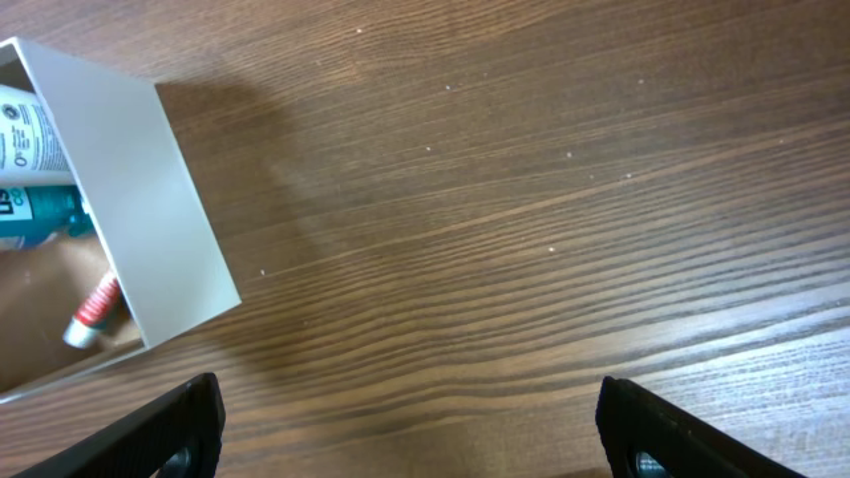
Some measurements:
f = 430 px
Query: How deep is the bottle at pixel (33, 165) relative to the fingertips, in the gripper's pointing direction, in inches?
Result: 6.3 inches
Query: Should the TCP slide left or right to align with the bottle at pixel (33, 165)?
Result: Left
